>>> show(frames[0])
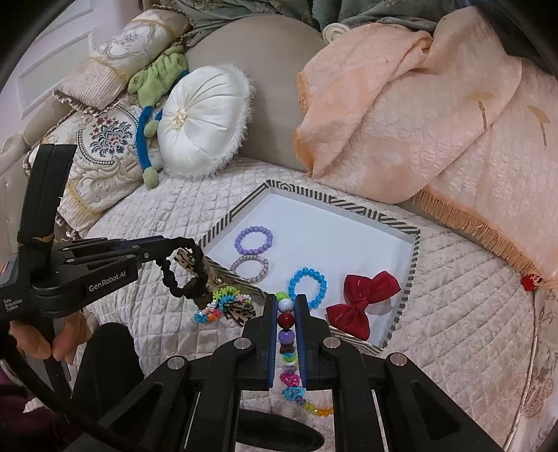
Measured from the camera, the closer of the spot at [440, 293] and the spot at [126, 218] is the spot at [440, 293].
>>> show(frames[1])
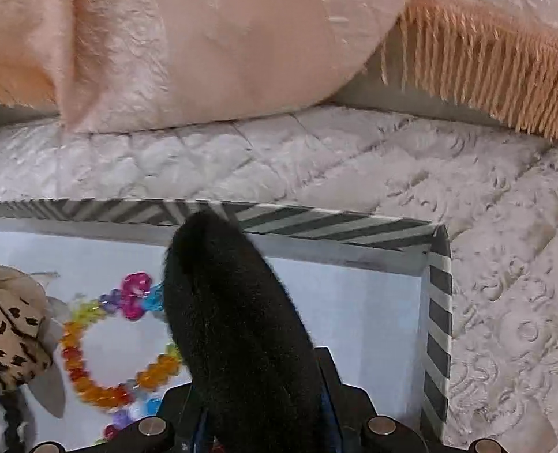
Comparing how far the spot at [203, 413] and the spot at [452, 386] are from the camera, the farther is the spot at [452, 386].
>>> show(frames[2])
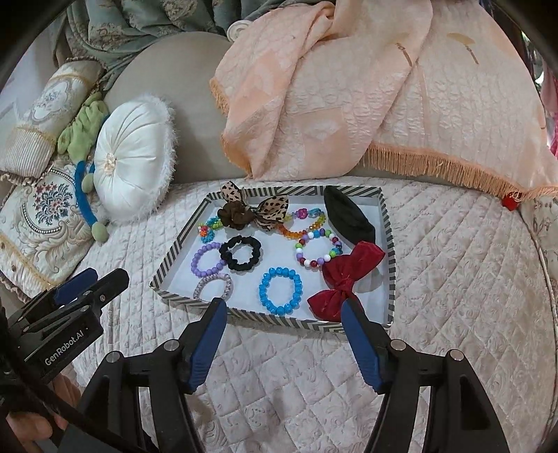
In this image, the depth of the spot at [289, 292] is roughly 26.5 cm.
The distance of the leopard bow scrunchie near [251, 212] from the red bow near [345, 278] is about 18.7 cm.
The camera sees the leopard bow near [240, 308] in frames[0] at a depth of 28.1 cm.
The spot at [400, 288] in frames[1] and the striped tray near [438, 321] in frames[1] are 3.5 cm apart.
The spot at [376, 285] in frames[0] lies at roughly 26.9 cm from the camera.
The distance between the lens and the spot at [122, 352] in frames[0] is 25.6 cm.
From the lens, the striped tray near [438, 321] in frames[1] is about 10.3 cm away.
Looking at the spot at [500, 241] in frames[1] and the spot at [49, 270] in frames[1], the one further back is the spot at [49, 270] in frames[1].
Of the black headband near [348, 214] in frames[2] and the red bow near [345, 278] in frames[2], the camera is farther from the black headband.
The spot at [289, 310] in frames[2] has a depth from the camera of 24.6 cm.
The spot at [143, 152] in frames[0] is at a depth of 59.2 cm.
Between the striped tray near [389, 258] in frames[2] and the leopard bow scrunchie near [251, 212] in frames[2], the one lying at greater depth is the leopard bow scrunchie.
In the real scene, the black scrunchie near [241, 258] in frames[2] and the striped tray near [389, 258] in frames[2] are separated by 21.0 cm, point to point.
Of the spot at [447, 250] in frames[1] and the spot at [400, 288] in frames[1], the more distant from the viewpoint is the spot at [400, 288] in frames[1].
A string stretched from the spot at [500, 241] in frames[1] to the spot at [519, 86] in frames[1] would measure 7.2 cm.
